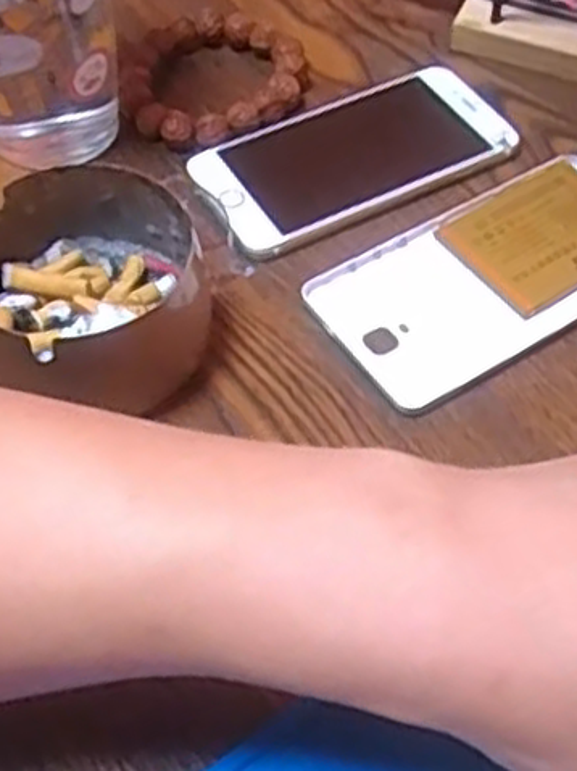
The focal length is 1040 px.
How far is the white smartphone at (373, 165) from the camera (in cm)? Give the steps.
Edge pixels: (217, 213), (491, 104)
Actual size parallel to the image plane ≈ 12.7 cm
Size in pixels = √((491 - 217)² + (213 - 104)²) = 295 px
Depth = focal length × actual size / size in pixels = 1040 × 12.7 / 295 = 44.8 cm
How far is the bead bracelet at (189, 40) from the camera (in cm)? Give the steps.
Edge pixels: (122, 83), (310, 83)
Actual size parallel to the image plane ≈ 8.6 cm
Size in pixels = 310 - 122 = 188 px
Depth = focal length × actual size / size in pixels = 1040 × 8.6 / 188 = 47.6 cm
